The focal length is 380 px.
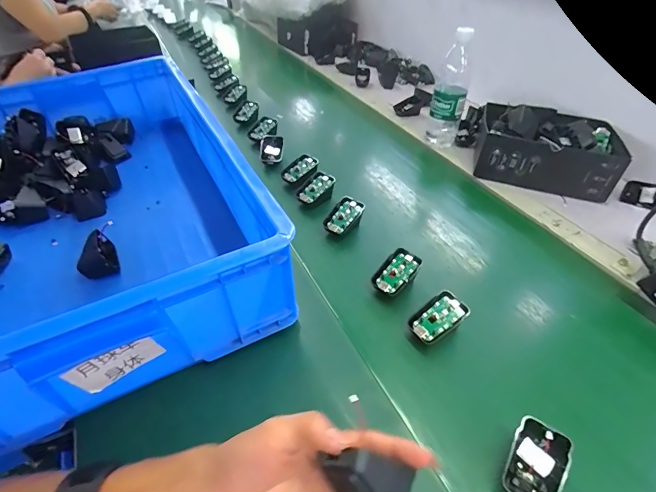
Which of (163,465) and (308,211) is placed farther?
(308,211)

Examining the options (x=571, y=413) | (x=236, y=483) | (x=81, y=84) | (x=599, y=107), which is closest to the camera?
(x=236, y=483)

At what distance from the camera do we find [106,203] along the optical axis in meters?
0.65

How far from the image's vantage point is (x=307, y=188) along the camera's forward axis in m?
0.67

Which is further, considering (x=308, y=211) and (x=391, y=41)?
(x=391, y=41)

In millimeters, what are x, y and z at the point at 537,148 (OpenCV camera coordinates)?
(378, -176, 683)

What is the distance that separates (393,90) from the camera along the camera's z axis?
3.746ft

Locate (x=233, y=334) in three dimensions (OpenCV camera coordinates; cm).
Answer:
(-10.5, 9.8, 42.3)

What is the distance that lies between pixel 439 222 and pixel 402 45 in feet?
3.28

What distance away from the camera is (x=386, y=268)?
523mm

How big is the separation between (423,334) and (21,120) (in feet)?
2.54

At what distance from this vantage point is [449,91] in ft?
2.56

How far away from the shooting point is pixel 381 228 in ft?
2.05

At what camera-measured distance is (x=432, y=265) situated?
558 mm

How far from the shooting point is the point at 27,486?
11.14 inches

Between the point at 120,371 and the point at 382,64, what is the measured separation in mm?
1252

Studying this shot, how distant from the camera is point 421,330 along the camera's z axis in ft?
1.49

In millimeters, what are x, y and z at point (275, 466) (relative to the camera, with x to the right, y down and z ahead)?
(-36, 149, 255)

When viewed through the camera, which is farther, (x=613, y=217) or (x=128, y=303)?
(x=613, y=217)

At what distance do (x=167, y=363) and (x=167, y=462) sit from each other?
139 millimetres

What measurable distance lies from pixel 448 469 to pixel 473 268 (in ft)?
0.95

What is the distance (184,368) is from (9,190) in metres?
0.49

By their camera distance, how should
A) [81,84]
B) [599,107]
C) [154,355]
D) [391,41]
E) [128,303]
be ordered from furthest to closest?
[391,41] > [599,107] > [81,84] > [154,355] > [128,303]
